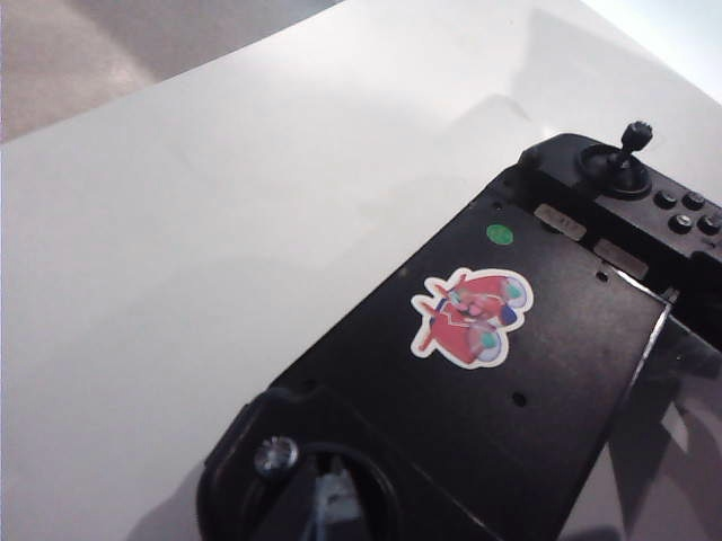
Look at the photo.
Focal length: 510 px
| depth of the surface at 460,147 | 25.0 cm |
| the surface at 385,519 depth from viewpoint | 11.3 cm |
| the surface at 597,273 vs the surface at 413,335 depth delta | 3.5 cm |
| depth to the surface at 407,80 | 26.5 cm |
